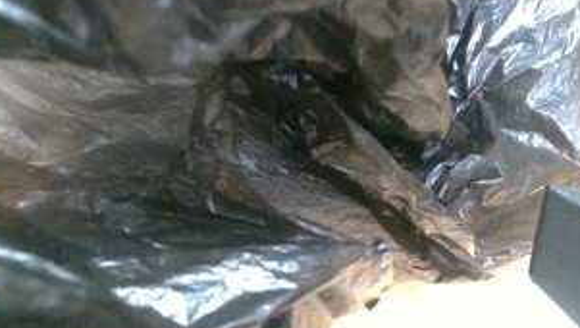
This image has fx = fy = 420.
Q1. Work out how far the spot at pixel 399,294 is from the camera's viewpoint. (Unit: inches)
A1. 7.0 in.

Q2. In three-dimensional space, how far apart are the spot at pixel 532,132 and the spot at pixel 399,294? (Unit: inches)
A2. 3.5 in.

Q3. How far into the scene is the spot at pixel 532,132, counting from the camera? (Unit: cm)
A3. 12.1 cm.

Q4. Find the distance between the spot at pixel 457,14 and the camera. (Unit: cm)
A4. 13.4 cm.

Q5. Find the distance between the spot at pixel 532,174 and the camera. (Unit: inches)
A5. 4.5 in.

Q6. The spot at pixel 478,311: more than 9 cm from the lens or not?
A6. Yes.

